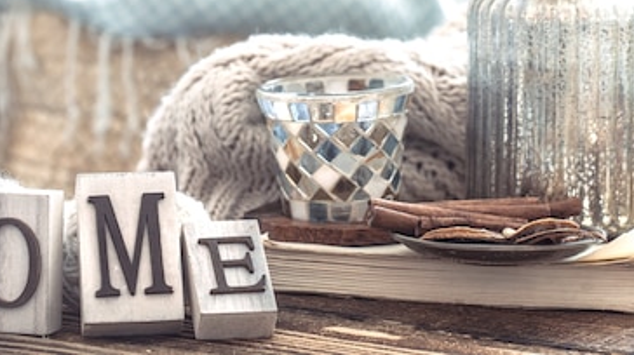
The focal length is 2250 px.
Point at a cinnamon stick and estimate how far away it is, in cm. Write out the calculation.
Pixel: (465, 213)
Edge pixels: (370, 218), (579, 207)
Size in the image = √((579 − 370)² + (218 − 207)²) = 209 px
True size ≈ 10.2 cm
Depth = focal length × true size ÷ size in the image = 2250 × 10.2 ÷ 209 = 109.8 cm
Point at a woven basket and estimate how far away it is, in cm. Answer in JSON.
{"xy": [84, 98], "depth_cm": 157.5}
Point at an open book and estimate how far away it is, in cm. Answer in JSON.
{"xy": [516, 284], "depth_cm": 109.4}
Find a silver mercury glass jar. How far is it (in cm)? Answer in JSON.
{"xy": [565, 86], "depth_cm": 113.5}
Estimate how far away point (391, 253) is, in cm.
110.8
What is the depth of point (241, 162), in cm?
119.4
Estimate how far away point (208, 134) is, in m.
1.186
